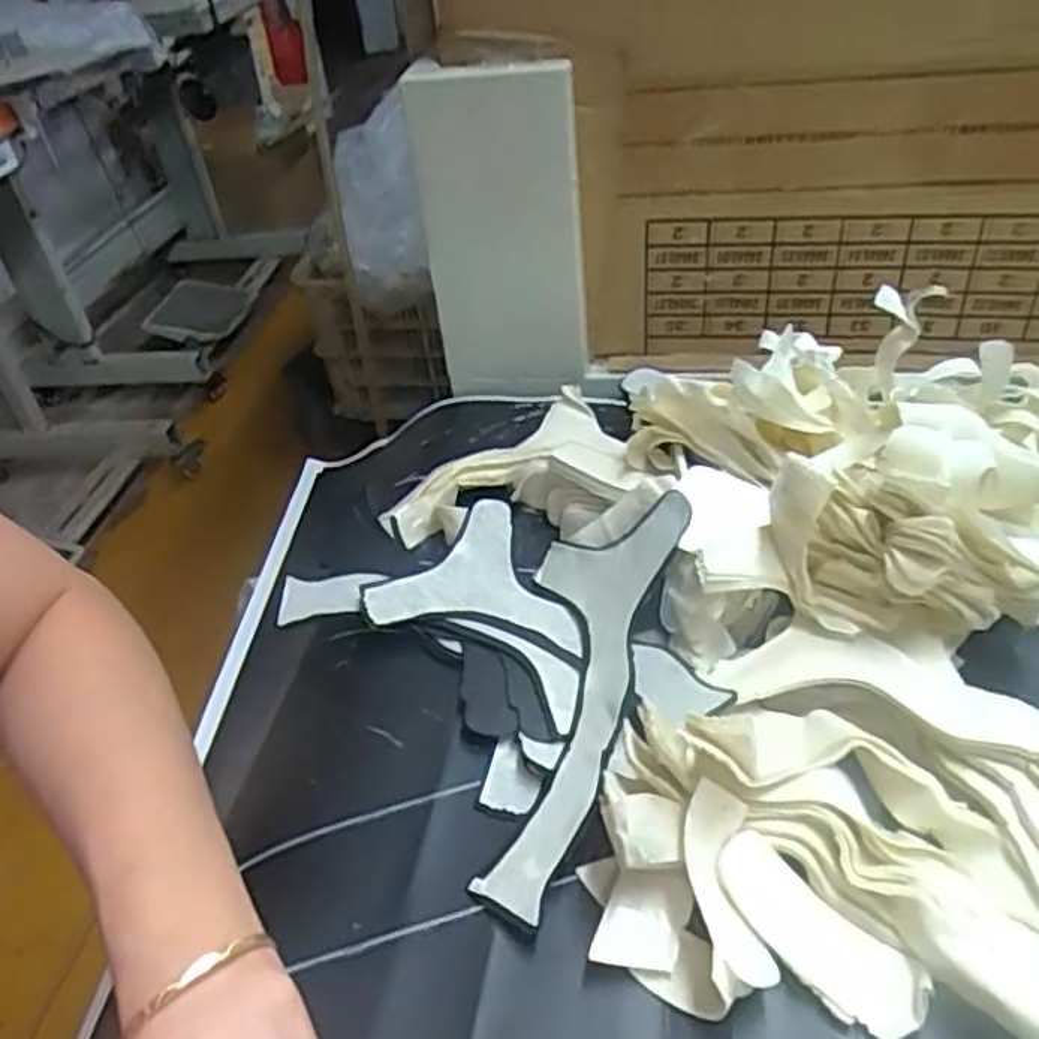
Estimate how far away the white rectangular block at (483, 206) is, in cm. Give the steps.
Opposite edges: (485, 64), (504, 393)
Physical span ≈ 21.4 cm
Apparent span = √((504 − 485)² + (393 − 64)²) = 330 px
Focal length ≈ 890 px
Depth = focal length × physical span / apparent span = 890 × 21.4 / 330 = 57.7 cm
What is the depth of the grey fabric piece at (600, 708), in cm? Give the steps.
Opposite edges: (671, 490), (526, 926)
Physical span ≈ 19.0 cm
Apparent span = √((671 − 526)² + (926 − 490)²) = 459 px
Depth = focal length × physical span / apparent span = 890 × 19.0 / 459 = 36.8 cm
